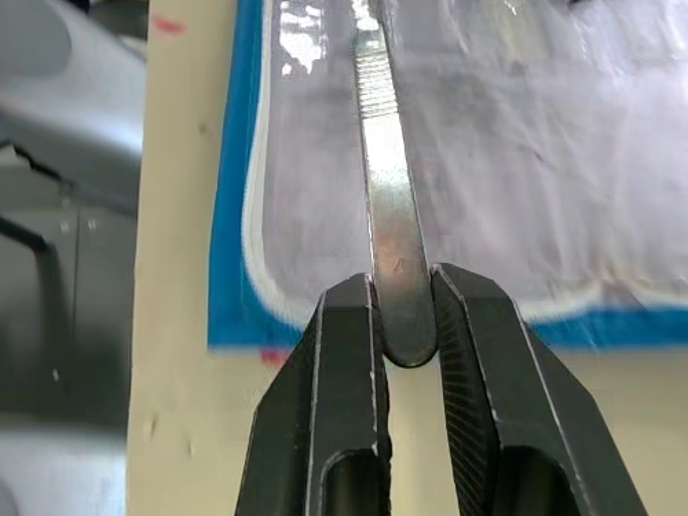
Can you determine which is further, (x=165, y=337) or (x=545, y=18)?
(x=545, y=18)

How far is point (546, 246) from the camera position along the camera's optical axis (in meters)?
0.130

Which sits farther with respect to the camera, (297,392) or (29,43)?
(29,43)

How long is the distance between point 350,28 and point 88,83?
22.3 cm

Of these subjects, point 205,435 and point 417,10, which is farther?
point 417,10

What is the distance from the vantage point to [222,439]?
4.60 inches

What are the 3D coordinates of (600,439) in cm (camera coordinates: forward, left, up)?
(6.0, -2.9, -2.1)

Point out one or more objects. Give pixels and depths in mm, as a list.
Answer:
- slim straight metal instrument (377,160): 121 mm

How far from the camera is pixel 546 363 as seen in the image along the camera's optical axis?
68 mm

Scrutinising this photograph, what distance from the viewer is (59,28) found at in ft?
0.973

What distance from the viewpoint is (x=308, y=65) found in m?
0.142

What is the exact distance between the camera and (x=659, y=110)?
14.6cm

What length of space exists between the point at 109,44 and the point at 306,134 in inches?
10.09

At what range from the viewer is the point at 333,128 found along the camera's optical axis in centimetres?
13.6

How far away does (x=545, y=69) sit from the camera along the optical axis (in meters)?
0.148

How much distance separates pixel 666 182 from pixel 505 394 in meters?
0.105

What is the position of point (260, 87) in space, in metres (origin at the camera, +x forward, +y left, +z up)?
(0.140, 0.022, 0.044)

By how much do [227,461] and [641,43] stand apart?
0.522 ft
